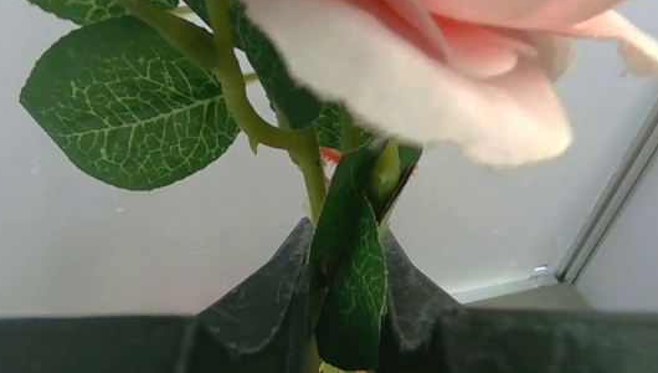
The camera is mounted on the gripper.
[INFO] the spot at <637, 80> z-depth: 69 centimeters.
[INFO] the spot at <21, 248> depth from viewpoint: 53 centimeters.
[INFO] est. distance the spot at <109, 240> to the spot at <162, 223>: 5 centimeters.
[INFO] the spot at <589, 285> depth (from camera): 89 centimeters.
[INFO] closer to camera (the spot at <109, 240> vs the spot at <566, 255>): The spot at <109, 240>.
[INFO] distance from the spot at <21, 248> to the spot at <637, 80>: 75 centimeters.
